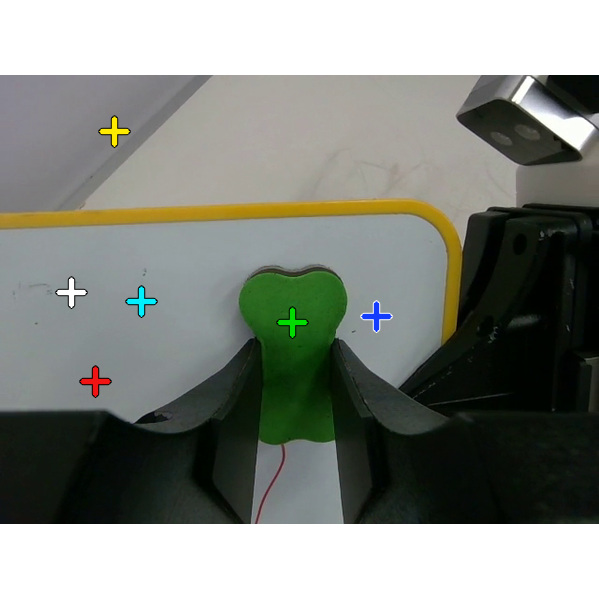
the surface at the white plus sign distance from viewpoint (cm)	14.9
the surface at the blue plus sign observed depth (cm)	15.7
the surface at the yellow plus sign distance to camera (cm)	40.0
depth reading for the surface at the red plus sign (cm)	15.9
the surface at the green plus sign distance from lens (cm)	13.7
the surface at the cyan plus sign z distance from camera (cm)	15.1
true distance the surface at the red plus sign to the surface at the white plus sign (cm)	4.0
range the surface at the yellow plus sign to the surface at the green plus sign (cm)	38.7
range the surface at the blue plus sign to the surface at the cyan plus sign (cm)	9.8
